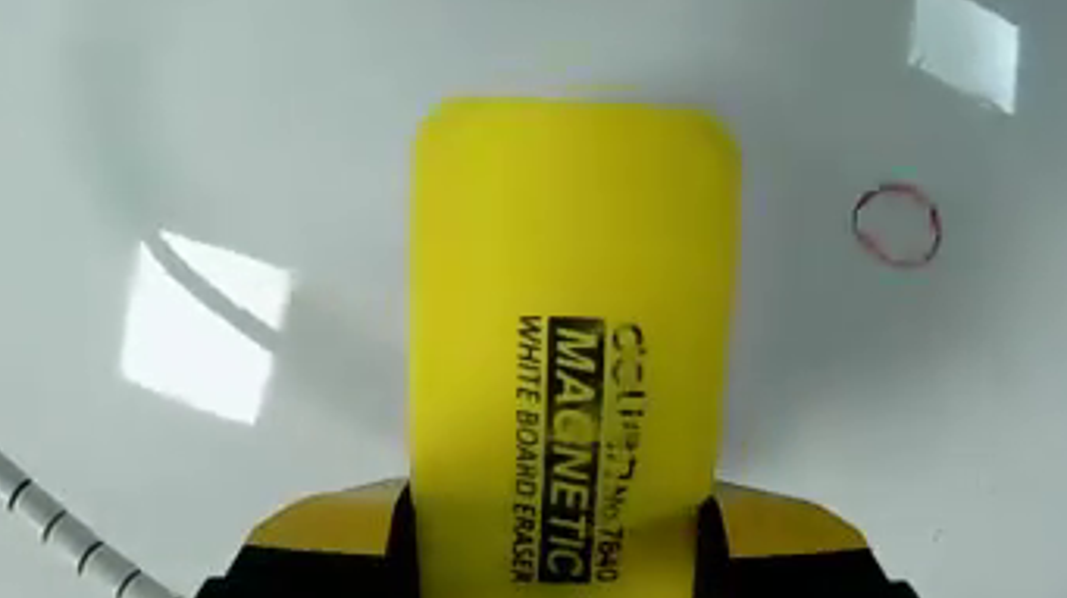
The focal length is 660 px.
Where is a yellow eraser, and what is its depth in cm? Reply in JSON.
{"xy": [574, 223], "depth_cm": 9.5}
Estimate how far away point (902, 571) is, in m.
0.188
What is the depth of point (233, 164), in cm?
17.3
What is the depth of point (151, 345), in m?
0.170
